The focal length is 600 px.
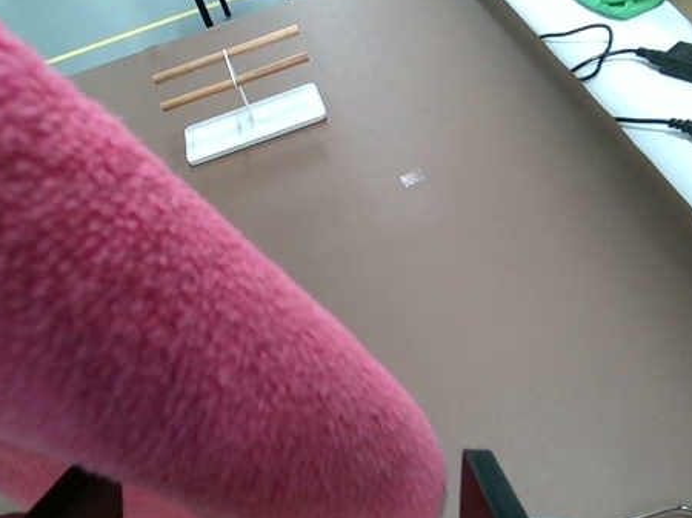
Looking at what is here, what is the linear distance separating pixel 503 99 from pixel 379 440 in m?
0.83

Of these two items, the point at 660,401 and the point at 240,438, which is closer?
the point at 240,438

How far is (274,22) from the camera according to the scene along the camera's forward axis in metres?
1.25

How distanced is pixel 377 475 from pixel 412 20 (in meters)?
1.09

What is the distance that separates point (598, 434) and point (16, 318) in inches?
21.40

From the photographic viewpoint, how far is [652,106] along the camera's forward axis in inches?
31.69

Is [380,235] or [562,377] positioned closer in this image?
[562,377]

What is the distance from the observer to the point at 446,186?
0.80m

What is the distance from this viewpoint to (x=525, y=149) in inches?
31.79

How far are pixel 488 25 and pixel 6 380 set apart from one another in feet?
3.52

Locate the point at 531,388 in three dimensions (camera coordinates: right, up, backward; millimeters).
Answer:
(181, -126, -584)

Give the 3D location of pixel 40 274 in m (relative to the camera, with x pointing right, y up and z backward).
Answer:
(-0.053, -0.003, -0.101)

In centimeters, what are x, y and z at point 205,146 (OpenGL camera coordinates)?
(-23.3, 18.6, -98.0)

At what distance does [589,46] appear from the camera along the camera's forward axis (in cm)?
92.9

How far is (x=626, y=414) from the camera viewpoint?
1.789 feet

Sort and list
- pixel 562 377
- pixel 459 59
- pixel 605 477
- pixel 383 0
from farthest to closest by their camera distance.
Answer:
1. pixel 383 0
2. pixel 459 59
3. pixel 562 377
4. pixel 605 477

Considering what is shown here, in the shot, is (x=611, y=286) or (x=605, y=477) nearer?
(x=605, y=477)

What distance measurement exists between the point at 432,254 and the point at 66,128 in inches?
25.24

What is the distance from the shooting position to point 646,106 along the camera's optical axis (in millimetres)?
807

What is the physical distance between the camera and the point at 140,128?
3.576 ft

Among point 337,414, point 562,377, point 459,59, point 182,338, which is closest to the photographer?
point 182,338

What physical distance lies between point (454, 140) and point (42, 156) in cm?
79.7

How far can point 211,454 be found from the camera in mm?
125
